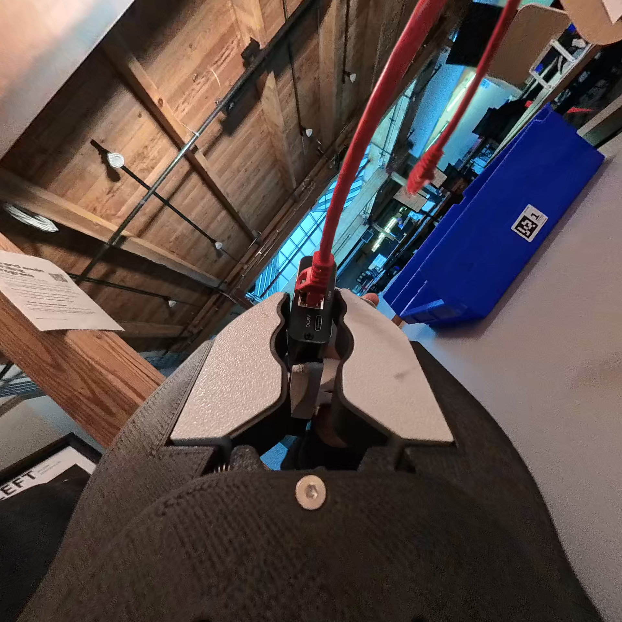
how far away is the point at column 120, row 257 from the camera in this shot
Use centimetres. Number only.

323.2

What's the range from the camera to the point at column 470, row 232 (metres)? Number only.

0.324

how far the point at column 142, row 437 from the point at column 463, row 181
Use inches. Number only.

156.8

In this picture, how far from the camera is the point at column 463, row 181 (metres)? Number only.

3.177

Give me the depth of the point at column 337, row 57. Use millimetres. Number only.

3729

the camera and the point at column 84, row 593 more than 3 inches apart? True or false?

False

